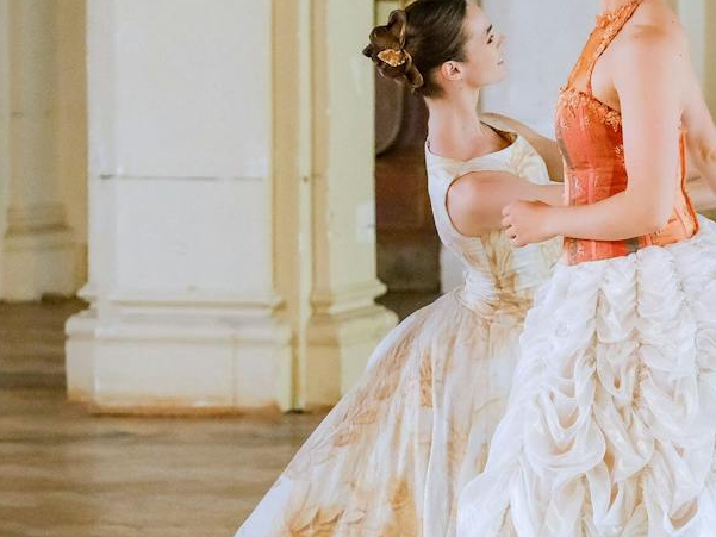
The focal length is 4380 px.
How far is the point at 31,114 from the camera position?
64.1 ft

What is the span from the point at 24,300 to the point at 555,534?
13.0m

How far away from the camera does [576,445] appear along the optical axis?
249 inches

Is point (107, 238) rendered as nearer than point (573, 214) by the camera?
No

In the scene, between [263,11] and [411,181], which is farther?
[411,181]

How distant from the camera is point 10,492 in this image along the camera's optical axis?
1119 centimetres

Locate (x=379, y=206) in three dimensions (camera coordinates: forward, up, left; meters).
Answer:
(21.21, 0.30, -0.10)

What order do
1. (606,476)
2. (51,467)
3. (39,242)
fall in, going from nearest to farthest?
(606,476) < (51,467) < (39,242)

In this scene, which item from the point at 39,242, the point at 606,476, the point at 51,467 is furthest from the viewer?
the point at 39,242

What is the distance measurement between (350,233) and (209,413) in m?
0.80

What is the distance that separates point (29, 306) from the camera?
61.8 feet

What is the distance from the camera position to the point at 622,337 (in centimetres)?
638

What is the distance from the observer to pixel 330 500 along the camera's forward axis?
714cm

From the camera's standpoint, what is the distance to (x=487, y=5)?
61.8 ft

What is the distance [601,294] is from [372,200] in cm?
755

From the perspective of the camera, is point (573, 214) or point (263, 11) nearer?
point (573, 214)

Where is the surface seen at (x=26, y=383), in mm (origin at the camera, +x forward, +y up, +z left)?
(14629, -384, 1100)

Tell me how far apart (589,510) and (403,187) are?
14990 mm

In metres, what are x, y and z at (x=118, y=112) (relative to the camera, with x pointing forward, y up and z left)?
(13.43, 0.48, 0.73)

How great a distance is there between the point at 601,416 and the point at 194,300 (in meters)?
7.20

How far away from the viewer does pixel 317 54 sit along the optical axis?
13480mm

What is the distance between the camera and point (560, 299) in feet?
21.4

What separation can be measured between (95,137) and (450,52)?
264 inches
